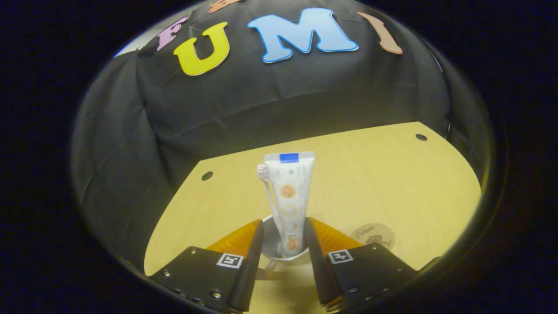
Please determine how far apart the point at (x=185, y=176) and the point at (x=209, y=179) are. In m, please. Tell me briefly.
About 0.347 metres.
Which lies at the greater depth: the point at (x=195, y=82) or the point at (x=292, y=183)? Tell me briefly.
The point at (x=195, y=82) lies farther out.
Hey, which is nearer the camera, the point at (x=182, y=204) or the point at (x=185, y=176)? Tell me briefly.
The nearer one is the point at (x=182, y=204).
